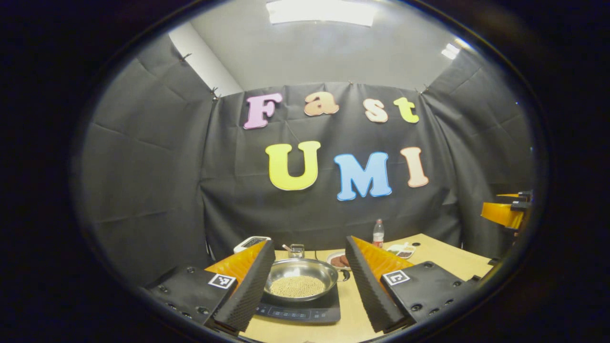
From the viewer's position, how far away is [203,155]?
0.940m

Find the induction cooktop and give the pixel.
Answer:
(305, 311)

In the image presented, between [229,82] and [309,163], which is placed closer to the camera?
[309,163]

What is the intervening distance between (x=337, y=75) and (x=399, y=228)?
2601 mm

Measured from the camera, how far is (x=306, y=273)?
0.484 m

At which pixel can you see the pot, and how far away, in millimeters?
[301,280], 448 millimeters

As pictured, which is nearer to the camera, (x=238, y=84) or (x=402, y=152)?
(x=402, y=152)

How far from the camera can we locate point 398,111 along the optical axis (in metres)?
0.956

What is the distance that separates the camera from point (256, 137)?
968 millimetres

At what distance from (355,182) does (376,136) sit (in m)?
0.398

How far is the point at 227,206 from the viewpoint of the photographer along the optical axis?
2.919ft

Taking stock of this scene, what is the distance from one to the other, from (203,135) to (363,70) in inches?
98.29

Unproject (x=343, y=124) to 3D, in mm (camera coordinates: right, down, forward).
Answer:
(262, -396, 972)

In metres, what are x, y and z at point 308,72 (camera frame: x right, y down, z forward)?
(0.046, -1.940, 1.991)

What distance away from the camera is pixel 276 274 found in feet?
1.537

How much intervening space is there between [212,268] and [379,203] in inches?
37.30

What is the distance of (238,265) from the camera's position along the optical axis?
0.285 feet

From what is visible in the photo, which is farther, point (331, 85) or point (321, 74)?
point (321, 74)

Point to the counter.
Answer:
(453, 261)

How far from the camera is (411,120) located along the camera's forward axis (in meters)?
0.924
